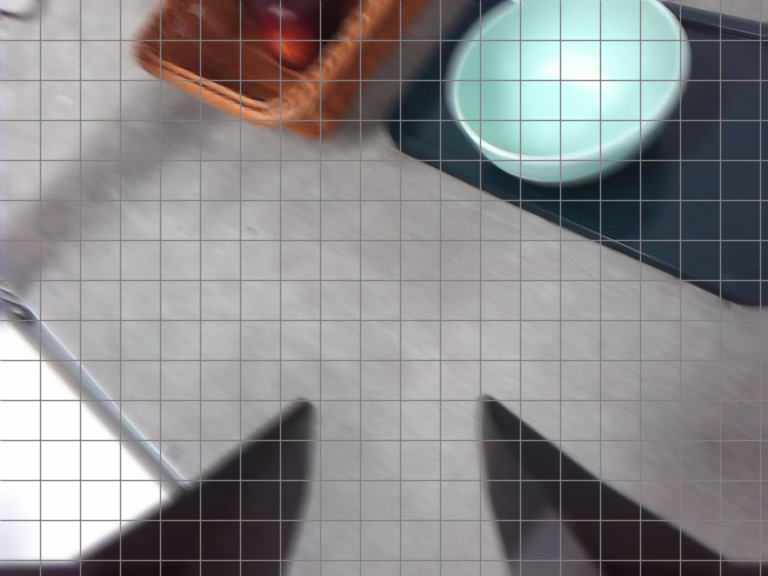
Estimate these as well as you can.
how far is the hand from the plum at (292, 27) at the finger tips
~33.7 centimeters

